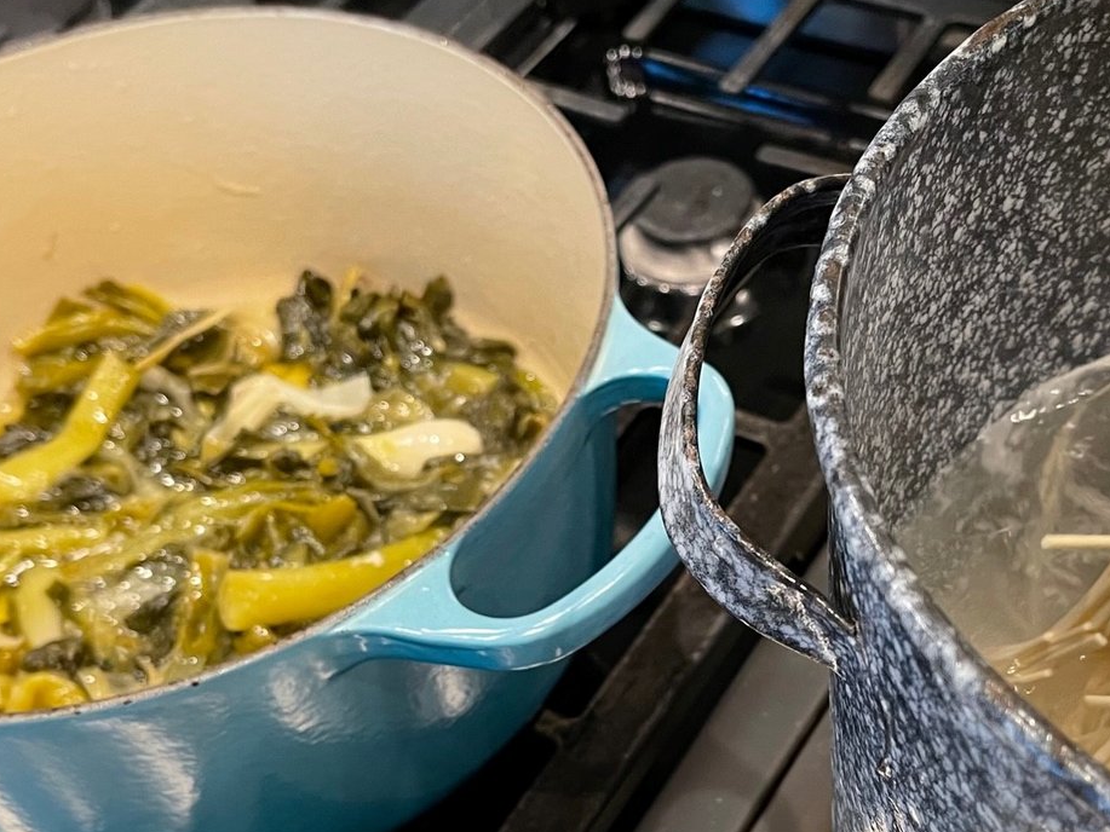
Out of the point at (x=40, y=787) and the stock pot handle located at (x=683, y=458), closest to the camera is the stock pot handle located at (x=683, y=458).
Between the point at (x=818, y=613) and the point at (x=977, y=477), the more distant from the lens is the point at (x=977, y=477).
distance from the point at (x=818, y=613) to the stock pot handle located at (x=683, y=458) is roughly 0.043 metres
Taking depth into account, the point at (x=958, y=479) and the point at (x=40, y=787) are 0.249 metres apart.
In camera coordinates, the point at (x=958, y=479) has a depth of 0.533 metres.
